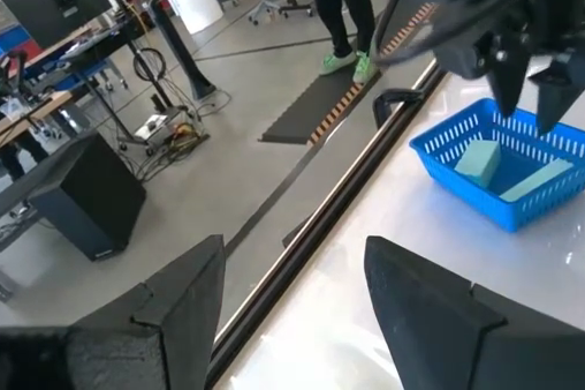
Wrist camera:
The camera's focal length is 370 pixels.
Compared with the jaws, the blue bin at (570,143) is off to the right.
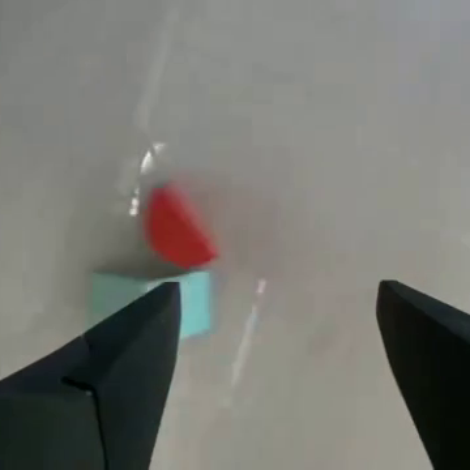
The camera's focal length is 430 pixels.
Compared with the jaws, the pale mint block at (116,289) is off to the left.
